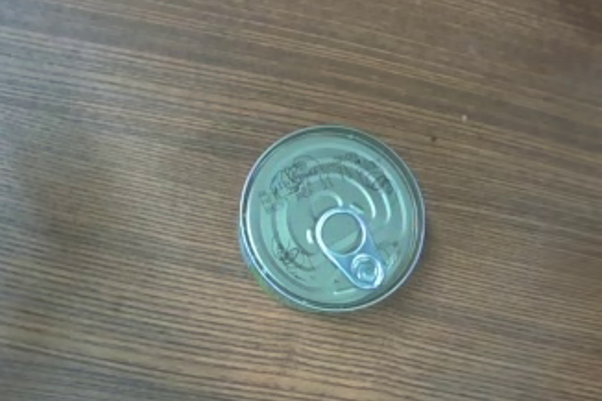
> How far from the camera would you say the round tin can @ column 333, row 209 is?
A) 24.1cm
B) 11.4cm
A) 24.1cm
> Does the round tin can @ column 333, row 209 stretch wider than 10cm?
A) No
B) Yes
A) No
